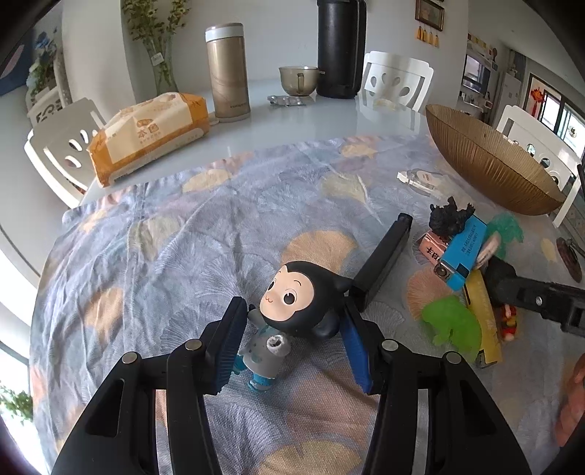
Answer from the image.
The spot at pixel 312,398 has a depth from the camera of 9.7 cm.
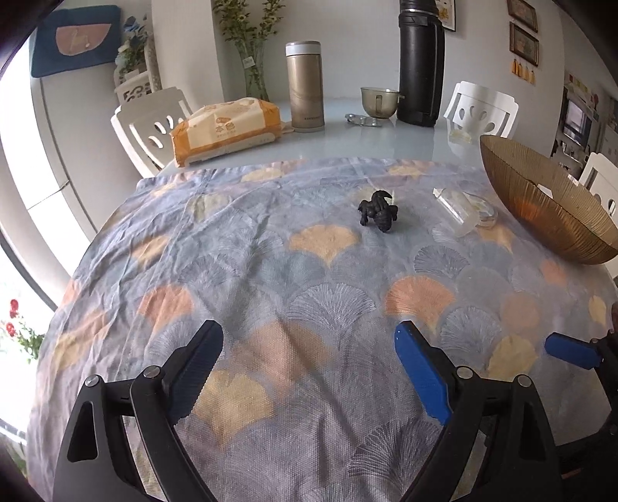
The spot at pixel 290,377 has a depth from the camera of 12.1 cm.
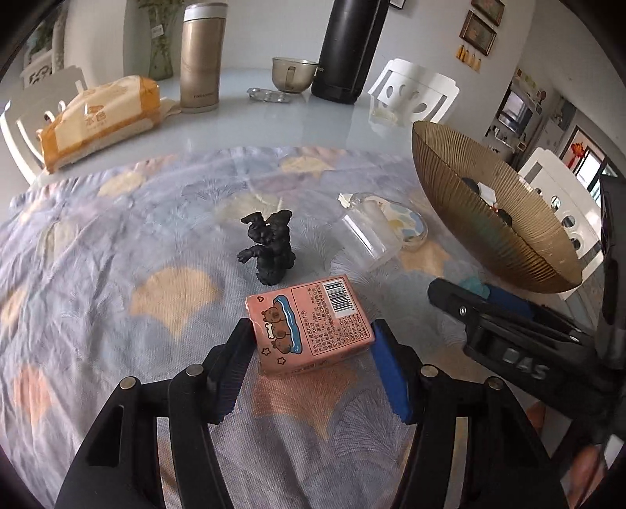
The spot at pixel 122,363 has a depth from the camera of 9.2 cm.
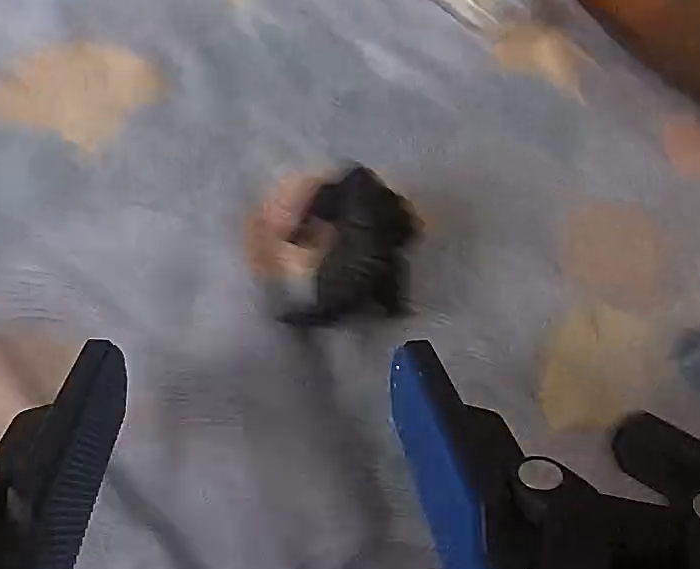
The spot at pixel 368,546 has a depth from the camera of 13.0 cm.
